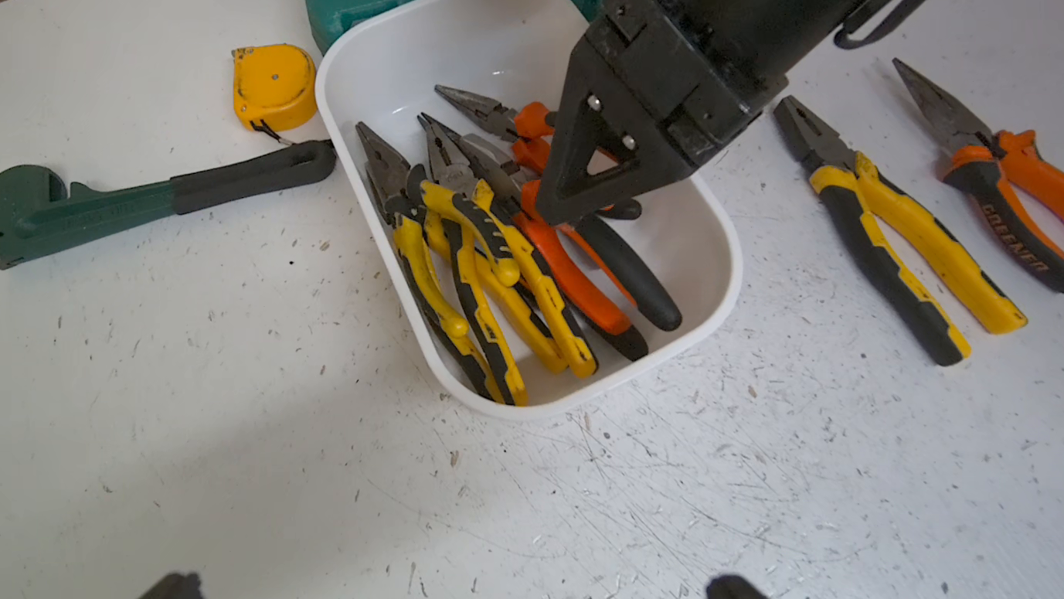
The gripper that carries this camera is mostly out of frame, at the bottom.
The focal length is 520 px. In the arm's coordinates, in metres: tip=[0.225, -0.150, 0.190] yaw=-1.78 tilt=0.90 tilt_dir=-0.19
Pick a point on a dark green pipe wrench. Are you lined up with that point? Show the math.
Dark green pipe wrench: pixel (36, 221)
Spot straight below the gripper: (464, 572)
Offset right in the picture ≈ -0.270 m
Offset up in the picture ≈ 0.190 m
Picture right, in the arm's axes = (cos(yaw), sin(yaw)) = (cos(-1.78), sin(-1.78)) = (-0.208, -0.978)
Picture up, in the arm's axes = (-sin(yaw), cos(yaw)) = (0.978, -0.208)
Move = offset right × picture right + offset up × picture up = -0.270 × (-0.208, -0.978) + 0.190 × (0.978, -0.208) = (0.242, 0.225) m
Target = tip + move = (0.225, -0.150) + (0.242, 0.225) = (0.467, 0.075) m
Length of the move = √(0.242² + 0.225²) = 0.330 m
Lined up (within 0.02 m)? 0.330 ≥ 0.02, so no
